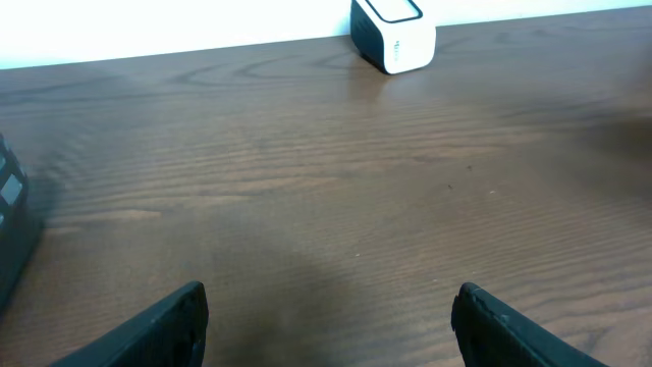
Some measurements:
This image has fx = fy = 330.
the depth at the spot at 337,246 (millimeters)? 260 mm
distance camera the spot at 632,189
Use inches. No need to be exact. 12 in
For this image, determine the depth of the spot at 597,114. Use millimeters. 400 mm
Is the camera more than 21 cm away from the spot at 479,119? yep
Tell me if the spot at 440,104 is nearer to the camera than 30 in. yep
